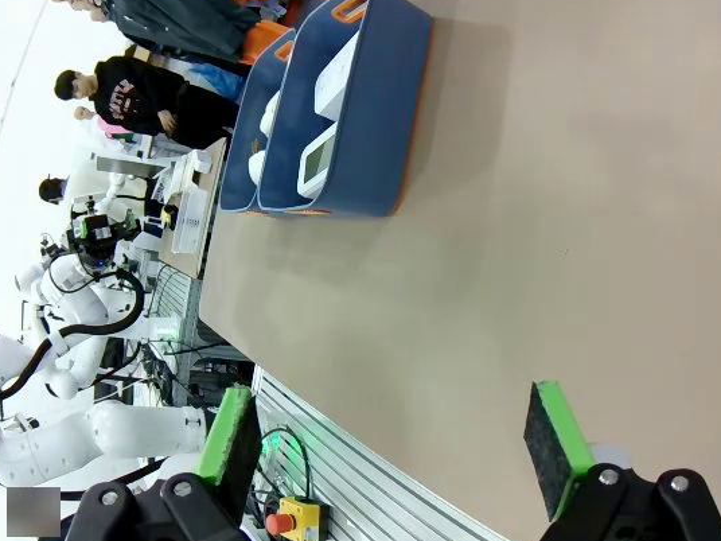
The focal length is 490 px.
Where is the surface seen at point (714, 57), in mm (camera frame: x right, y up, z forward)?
(234, 142, 240)

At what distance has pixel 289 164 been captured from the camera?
2.099 ft

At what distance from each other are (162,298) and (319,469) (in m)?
1.869

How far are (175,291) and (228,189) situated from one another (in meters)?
1.582

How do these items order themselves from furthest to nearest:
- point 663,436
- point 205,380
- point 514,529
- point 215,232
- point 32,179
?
1. point 32,179
2. point 205,380
3. point 215,232
4. point 514,529
5. point 663,436

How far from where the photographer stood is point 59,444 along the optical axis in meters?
0.804

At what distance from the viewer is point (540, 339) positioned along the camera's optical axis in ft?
1.126

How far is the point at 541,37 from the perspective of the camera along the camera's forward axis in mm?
377

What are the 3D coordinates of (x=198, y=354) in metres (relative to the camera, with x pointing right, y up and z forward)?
(-0.725, -0.375, 2.079)

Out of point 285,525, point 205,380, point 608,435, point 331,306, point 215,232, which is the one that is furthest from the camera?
point 205,380

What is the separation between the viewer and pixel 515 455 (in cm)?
34.0

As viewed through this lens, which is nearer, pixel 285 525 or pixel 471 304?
pixel 471 304

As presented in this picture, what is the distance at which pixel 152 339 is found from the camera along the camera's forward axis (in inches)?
80.62

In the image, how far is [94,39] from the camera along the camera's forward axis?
4310mm

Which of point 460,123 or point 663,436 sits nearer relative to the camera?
point 663,436

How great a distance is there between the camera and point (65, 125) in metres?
4.291

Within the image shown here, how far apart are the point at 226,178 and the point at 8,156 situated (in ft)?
15.686

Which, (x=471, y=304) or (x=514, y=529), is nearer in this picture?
(x=514, y=529)

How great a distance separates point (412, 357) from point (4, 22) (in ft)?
18.807

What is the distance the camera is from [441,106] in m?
0.482

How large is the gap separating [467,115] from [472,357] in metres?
0.228

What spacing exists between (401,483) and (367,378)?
0.811 ft

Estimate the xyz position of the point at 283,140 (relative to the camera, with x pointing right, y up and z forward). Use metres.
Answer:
(-0.104, 0.173, 0.630)
